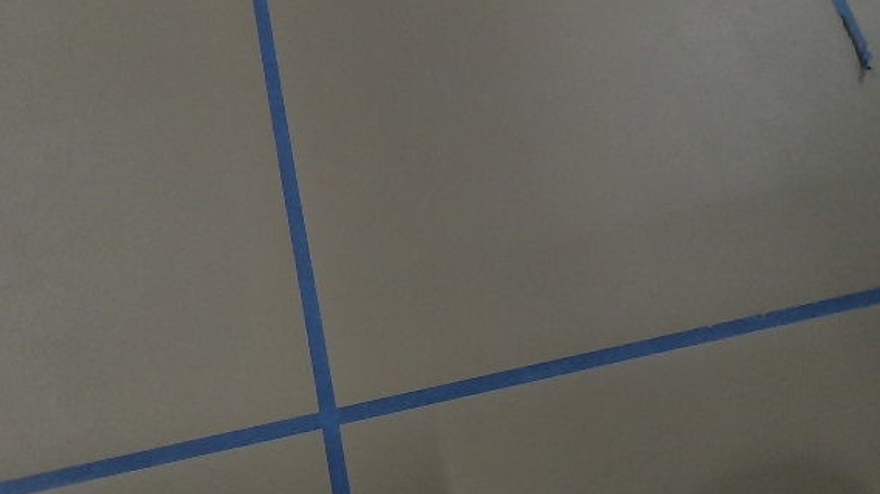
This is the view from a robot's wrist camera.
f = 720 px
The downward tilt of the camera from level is 67°.
